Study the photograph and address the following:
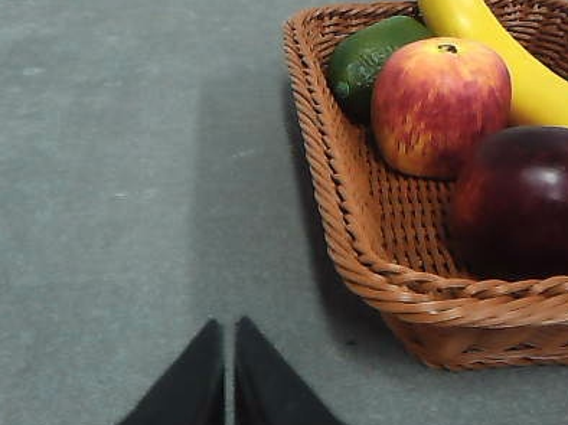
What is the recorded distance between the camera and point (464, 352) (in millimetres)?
252

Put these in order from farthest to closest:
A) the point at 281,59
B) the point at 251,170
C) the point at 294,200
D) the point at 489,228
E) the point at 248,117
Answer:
the point at 281,59
the point at 248,117
the point at 251,170
the point at 294,200
the point at 489,228

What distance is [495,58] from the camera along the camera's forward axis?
33.6cm

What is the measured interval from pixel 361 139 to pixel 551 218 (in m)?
0.150

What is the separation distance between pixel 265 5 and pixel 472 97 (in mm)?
371

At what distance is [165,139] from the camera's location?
1.377ft

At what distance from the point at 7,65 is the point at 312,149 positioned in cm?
34.3

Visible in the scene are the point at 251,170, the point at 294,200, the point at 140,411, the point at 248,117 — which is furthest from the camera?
the point at 248,117

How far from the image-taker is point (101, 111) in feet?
1.480

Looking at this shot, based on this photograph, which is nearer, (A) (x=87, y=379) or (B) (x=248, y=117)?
(A) (x=87, y=379)

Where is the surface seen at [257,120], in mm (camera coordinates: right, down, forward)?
(-18, -63, 440)

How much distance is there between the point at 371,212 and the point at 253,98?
17.2 cm

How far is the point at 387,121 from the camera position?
0.343 meters

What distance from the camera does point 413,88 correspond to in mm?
325

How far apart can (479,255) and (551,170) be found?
0.154 ft

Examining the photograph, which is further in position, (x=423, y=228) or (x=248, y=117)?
(x=248, y=117)

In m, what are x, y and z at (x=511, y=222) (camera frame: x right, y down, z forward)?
(0.089, 0.004, 0.266)

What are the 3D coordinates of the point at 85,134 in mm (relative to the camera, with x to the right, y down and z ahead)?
(-131, -52, 423)

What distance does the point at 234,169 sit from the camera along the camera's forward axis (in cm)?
39.0

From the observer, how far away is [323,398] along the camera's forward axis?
0.256 meters

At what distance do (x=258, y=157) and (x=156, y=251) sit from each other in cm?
10.4

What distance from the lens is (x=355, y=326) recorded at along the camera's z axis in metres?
0.286

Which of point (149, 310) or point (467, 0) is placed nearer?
point (149, 310)
